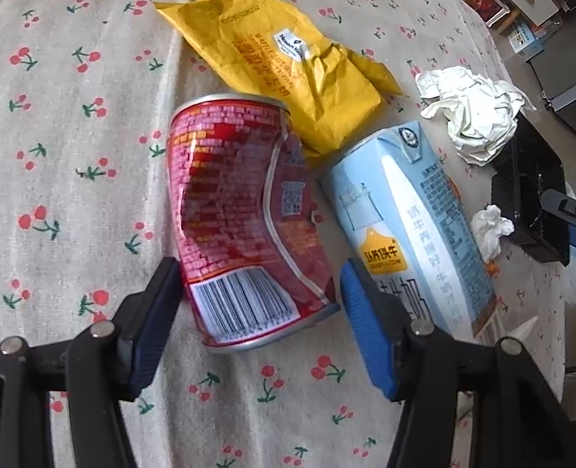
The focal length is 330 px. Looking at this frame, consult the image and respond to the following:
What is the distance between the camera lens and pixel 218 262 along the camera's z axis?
0.311 feet

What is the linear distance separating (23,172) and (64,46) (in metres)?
0.069

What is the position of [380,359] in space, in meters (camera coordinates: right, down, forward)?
(0.024, 0.034, 0.079)

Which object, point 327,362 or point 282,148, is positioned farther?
point 327,362

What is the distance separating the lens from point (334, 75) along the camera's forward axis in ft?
0.502

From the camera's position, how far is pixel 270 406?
132 millimetres

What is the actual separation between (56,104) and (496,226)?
0.876 feet

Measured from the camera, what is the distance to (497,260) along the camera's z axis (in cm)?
21.4

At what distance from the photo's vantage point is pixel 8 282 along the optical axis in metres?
0.093

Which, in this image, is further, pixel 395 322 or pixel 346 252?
pixel 346 252

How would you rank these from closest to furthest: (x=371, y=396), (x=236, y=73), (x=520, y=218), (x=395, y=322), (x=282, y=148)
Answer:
(x=395, y=322)
(x=282, y=148)
(x=236, y=73)
(x=371, y=396)
(x=520, y=218)

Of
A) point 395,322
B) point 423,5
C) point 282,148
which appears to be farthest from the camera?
point 423,5

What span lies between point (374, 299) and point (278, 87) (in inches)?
4.27

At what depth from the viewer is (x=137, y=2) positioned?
0.131 metres

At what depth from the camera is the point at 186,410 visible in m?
0.115

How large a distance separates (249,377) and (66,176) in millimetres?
114

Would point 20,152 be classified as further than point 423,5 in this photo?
No

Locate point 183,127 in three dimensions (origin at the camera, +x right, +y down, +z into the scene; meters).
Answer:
(-0.032, -0.032, 0.091)

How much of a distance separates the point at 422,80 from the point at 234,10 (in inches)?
5.90

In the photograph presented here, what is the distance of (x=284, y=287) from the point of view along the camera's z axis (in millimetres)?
99

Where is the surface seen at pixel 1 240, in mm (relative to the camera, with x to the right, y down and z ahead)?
(-114, 8, 94)

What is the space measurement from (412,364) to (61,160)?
14.4 cm

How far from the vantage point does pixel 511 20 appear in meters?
1.035
